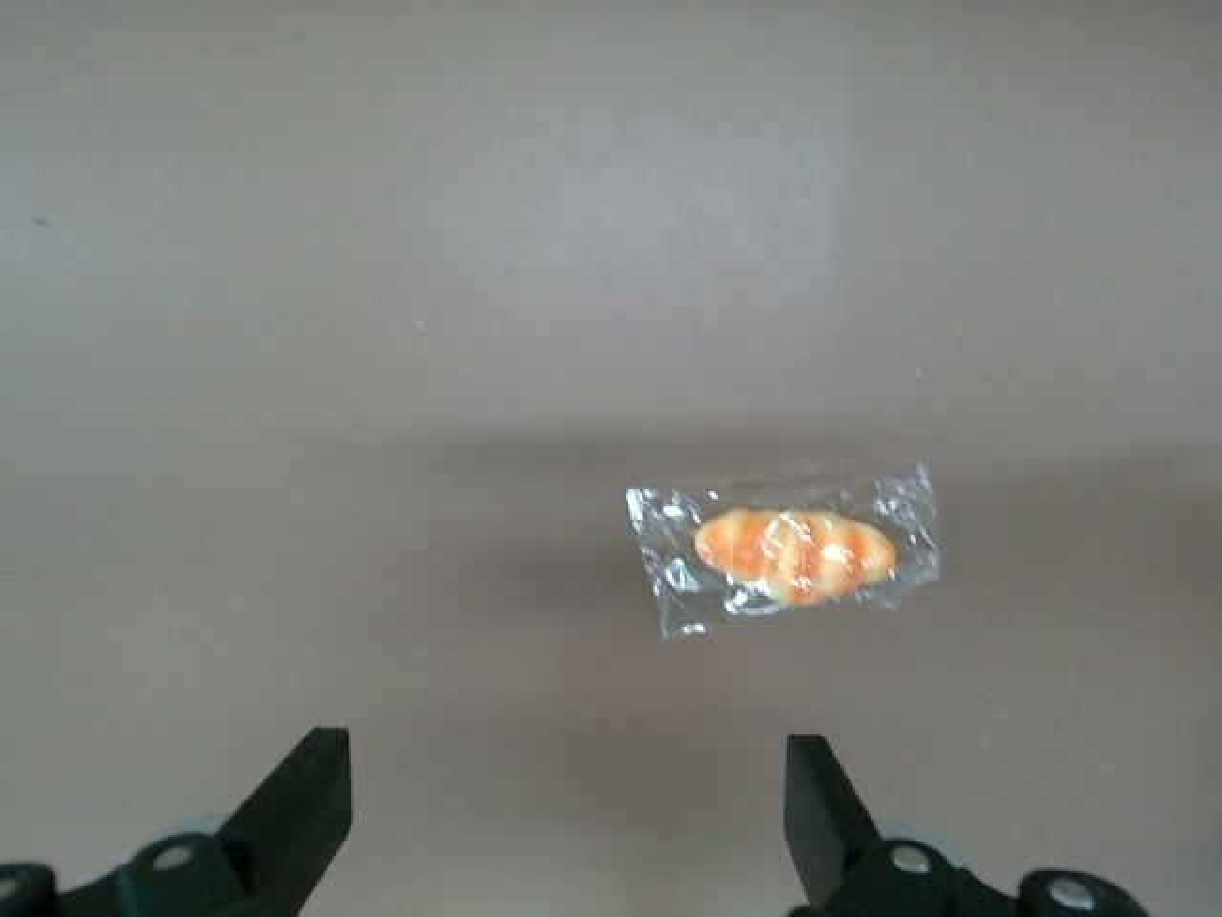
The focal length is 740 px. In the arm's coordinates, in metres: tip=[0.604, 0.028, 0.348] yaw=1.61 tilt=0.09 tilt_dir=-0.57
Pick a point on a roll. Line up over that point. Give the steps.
Roll: at (793, 553)
Where the gripper would land: (621, 423)
Error right in the picture ≈ 0.113 m
Error up in the picture ≈ -0.078 m
Picture right, in the arm's axes = (cos(yaw), sin(yaw)) = (cos(1.61), sin(1.61)) = (-0.039, 0.999)
Picture up, in the arm's axes = (-sin(yaw), cos(yaw)) = (-0.999, -0.039)
Move = error right × picture right + error up × picture up = 0.113 × (-0.039, 0.999) + (-0.078) × (-0.999, -0.039) = (0.074, 0.116) m
New position = tip + move = (0.604, 0.028) + (0.074, 0.116) = (0.678, 0.144) m
Distance to move = √(0.074² + 0.116²) = 0.138 m
Lined up before moving (within 0.02 m)? 0.138 ≥ 0.02, so no
